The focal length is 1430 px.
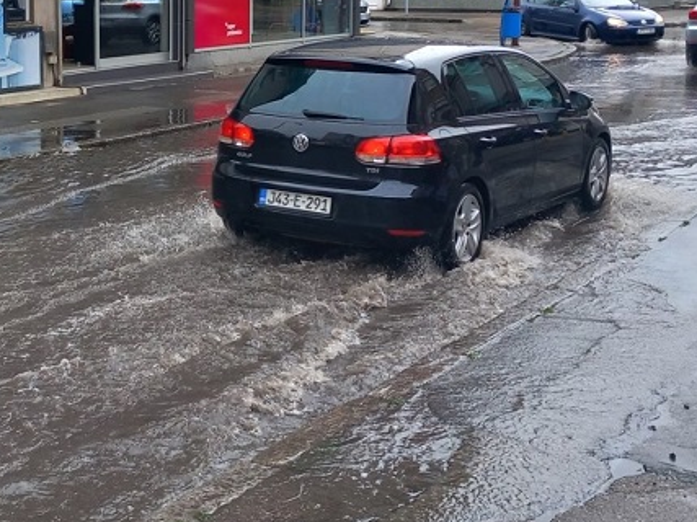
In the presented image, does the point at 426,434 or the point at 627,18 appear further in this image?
the point at 627,18

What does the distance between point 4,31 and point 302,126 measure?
10.7 m

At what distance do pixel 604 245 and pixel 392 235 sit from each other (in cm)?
231

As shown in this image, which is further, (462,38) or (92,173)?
(462,38)

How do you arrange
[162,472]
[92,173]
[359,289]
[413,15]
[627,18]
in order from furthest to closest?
[413,15] → [627,18] → [92,173] → [359,289] → [162,472]

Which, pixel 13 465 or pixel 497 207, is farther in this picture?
pixel 497 207

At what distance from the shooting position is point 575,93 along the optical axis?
470 inches

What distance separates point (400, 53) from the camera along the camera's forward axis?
32.5ft

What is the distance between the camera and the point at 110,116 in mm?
17944

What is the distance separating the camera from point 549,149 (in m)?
11.0

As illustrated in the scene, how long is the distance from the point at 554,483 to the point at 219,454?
1510 mm

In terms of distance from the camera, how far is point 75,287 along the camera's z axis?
30.4 feet

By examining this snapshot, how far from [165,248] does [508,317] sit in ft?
9.73

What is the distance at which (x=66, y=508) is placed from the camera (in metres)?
5.79

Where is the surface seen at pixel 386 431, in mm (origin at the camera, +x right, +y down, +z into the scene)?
(172, 784, 6610)

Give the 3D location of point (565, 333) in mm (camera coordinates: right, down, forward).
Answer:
(1239, 414, 8226)

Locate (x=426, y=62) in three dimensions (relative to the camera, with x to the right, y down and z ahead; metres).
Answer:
(0.54, -1.36, 9.80)

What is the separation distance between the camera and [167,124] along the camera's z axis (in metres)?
17.3

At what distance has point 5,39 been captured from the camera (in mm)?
19234

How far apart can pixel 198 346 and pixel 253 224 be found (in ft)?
6.73

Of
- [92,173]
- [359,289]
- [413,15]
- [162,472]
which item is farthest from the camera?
[413,15]

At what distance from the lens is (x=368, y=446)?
6.41m

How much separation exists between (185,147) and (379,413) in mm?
9373
